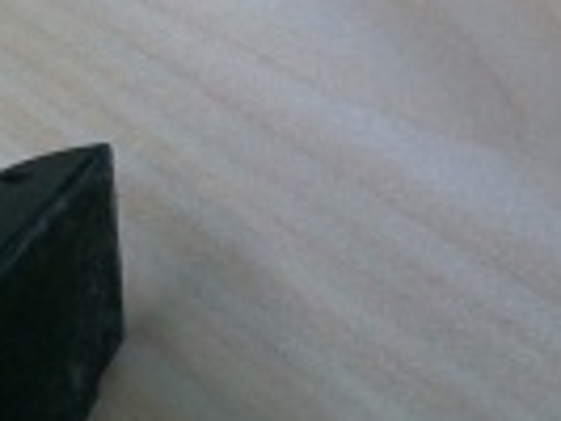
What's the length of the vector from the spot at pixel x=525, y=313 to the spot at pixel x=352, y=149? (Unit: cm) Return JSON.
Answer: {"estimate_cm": 2.9}
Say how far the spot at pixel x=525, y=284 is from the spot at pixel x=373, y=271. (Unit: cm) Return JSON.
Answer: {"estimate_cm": 1.7}
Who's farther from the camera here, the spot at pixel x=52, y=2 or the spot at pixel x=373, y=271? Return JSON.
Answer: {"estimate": "spot at pixel x=52, y=2"}
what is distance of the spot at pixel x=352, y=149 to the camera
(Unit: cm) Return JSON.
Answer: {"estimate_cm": 11.3}
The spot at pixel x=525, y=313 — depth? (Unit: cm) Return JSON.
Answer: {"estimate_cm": 10.2}
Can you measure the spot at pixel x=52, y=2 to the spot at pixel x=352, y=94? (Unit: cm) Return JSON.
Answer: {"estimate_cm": 4.3}
